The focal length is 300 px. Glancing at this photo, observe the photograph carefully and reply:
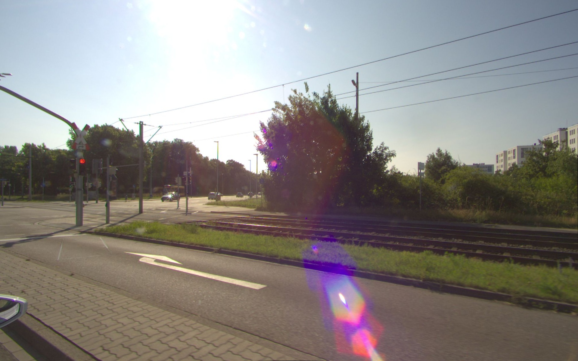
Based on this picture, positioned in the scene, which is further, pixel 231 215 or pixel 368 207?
pixel 368 207

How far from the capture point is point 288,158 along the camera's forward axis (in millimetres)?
27453

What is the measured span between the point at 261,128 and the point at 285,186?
6.07 metres

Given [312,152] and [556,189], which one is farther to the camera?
[312,152]

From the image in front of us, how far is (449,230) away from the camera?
42.1ft

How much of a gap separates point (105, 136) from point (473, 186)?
8293 cm

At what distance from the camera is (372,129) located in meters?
25.4

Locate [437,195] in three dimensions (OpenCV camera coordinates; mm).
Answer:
(10360, 675, 20690)

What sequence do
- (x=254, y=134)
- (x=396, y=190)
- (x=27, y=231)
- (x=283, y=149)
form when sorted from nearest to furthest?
(x=27, y=231)
(x=396, y=190)
(x=283, y=149)
(x=254, y=134)

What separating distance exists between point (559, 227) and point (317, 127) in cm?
1641

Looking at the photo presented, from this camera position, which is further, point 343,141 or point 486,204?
point 343,141

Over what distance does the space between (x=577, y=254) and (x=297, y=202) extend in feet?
70.5

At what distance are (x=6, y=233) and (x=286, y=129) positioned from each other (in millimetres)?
18993

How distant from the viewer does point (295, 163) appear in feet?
86.0

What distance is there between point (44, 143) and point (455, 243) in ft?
304

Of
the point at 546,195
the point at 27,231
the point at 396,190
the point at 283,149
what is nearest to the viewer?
the point at 27,231

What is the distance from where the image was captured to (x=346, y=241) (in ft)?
33.6

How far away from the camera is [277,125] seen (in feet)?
85.4

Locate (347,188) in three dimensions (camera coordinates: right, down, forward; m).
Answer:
(5.43, 0.26, 27.62)

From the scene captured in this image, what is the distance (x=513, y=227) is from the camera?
15331 millimetres

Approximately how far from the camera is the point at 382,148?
78.5ft

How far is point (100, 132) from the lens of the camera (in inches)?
3044

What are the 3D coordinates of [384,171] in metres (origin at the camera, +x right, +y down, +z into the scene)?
(8.03, -1.22, 24.98)
